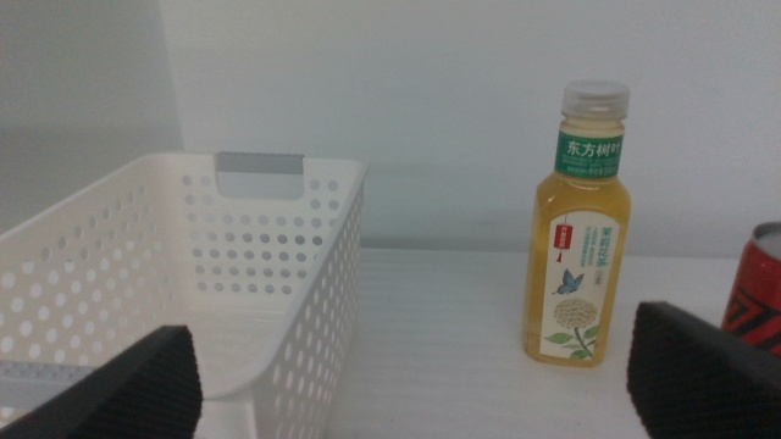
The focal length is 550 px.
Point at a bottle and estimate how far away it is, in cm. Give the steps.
Location: (581, 201)
Edges: (556, 364), (603, 81)
Apparent size = sqrt((603 - 556)^2 + (364 - 81)^2) = 287 px
Physical size: about 20.3 cm
Distance = focal length * physical size / apparent size = 550 * 20.3 / 287 = 38.9 cm
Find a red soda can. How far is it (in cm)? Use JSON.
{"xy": [752, 315], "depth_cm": 28.7}
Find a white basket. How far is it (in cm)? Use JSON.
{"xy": [153, 251], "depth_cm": 43.5}
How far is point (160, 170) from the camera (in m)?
0.434
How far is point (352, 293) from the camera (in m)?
0.408
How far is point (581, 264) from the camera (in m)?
0.375
